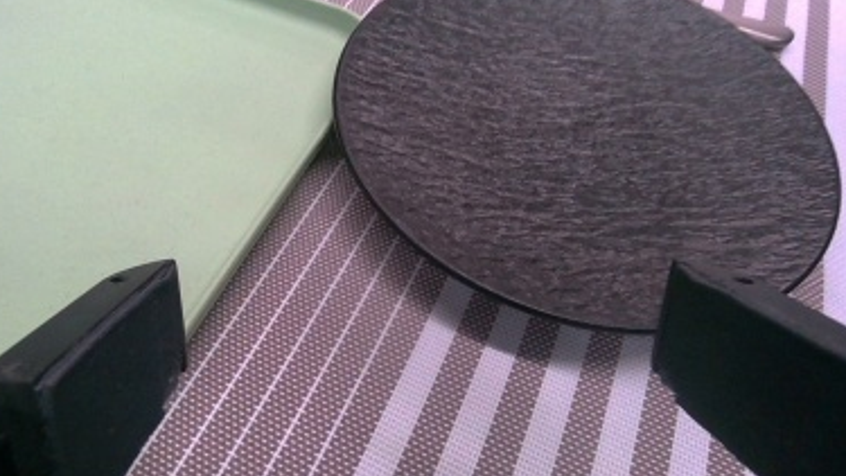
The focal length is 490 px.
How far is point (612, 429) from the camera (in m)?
0.167
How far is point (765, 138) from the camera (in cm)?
21.3
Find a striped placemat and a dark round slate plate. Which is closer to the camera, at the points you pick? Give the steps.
Striped placemat: pixel (391, 400), depth: about 16.8 cm
Dark round slate plate: pixel (585, 140), depth: about 21.8 cm
Comparison: 16.8 < 21.8
Closer: striped placemat
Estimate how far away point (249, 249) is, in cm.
18.9
